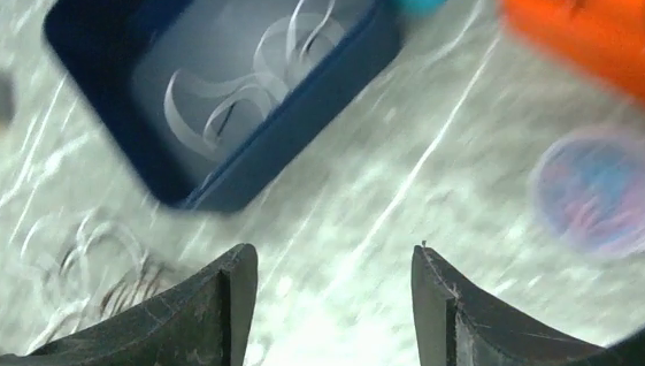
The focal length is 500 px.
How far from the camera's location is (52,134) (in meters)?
0.426

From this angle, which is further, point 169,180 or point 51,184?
point 51,184

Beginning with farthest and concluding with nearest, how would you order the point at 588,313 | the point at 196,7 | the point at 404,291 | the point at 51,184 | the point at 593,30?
the point at 51,184 → the point at 196,7 → the point at 404,291 → the point at 588,313 → the point at 593,30

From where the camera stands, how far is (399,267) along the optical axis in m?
0.302

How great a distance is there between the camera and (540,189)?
23.1cm

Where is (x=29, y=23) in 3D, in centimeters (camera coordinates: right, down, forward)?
(-25.3, -13.8, 44.9)

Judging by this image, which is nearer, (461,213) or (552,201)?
(552,201)

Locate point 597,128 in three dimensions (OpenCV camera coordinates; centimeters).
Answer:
(15.1, -3.0, 26.5)

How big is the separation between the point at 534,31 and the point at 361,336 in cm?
20.3

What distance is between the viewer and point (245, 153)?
29.1cm

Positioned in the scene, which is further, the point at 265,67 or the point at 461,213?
the point at 265,67

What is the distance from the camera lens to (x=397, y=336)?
0.980ft

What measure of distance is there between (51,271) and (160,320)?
1.248ft

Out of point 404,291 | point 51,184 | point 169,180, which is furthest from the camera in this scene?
point 51,184

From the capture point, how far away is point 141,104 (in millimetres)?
390

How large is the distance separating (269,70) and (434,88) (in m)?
0.115

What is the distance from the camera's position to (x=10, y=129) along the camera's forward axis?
44.6cm

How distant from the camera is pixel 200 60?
0.372 m

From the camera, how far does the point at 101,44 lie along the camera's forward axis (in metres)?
0.394

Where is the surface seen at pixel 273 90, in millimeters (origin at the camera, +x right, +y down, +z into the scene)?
(-33, -63, 346)

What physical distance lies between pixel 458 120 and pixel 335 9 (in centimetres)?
11.1

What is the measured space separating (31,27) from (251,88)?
23.4 centimetres

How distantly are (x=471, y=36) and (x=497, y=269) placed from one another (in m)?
0.140
